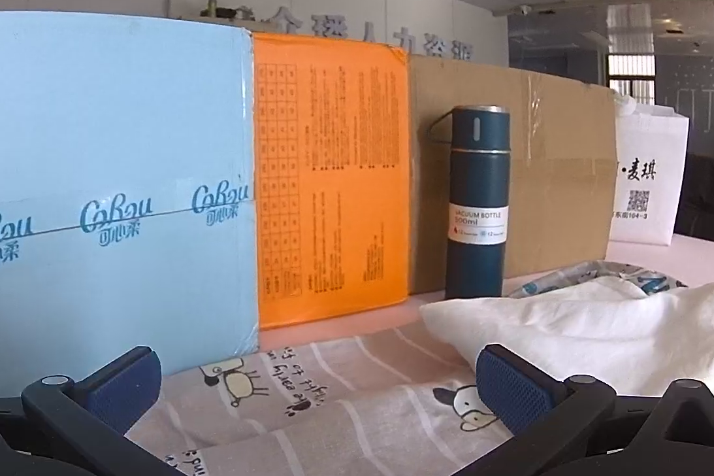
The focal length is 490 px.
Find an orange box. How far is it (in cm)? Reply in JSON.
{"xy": [330, 187], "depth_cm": 47.9}
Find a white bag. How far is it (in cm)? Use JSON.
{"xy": [643, 187], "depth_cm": 75.6}
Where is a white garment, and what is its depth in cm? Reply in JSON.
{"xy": [598, 329], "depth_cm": 32.2}
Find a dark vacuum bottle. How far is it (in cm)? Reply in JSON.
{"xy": [479, 201], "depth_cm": 48.3}
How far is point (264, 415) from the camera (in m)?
0.313
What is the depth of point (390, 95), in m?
0.491
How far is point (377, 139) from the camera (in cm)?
49.3
